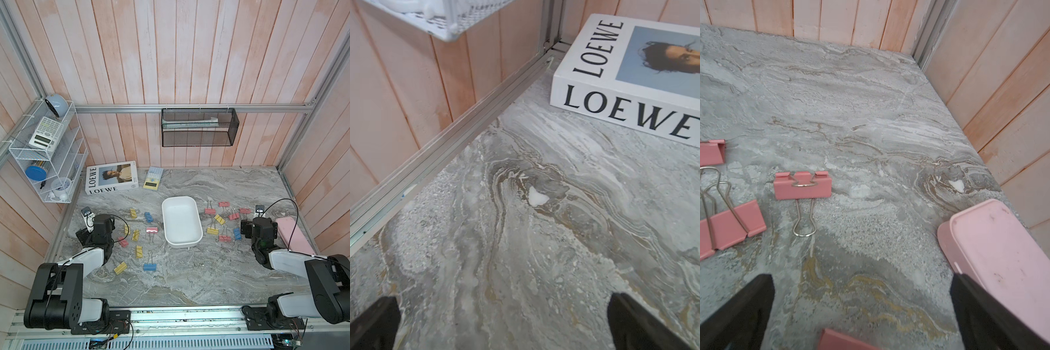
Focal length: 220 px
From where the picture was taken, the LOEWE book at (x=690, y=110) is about 216 millimetres away.
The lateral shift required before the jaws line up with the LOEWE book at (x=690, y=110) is 182 millimetres to the right.
